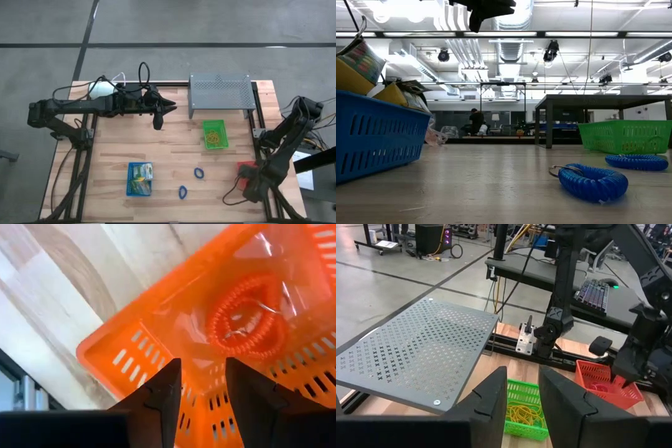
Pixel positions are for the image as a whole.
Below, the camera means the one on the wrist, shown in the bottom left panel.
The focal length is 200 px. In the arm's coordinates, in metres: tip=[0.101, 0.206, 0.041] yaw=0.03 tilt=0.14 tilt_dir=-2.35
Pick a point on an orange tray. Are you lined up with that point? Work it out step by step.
Orange tray: at (146, 348)
Where the gripper would land: (209, 333)
Offset right in the picture: about -0.044 m
Offset up in the picture: about -0.009 m
Picture right, in the arm's axes = (cos(yaw), sin(yaw)) = (cos(0.03), sin(0.03)) = (1.000, 0.030)
Picture up, in the arm's axes = (-sin(yaw), cos(yaw)) = (-0.030, 1.000)
Move = offset right * picture right + offset up * picture up = -0.044 * (1.000, 0.030) + (-0.009) * (-0.030, 1.000) = (-0.044, -0.010) m
New position = tip + move = (0.101, 0.206) + (-0.044, -0.010) = (0.057, 0.196) m
Length of the move = sqrt((-0.044)^2 + (-0.010)^2) = 0.045 m
Lined up (within 0.02 m)? 0.045 >= 0.02, so no
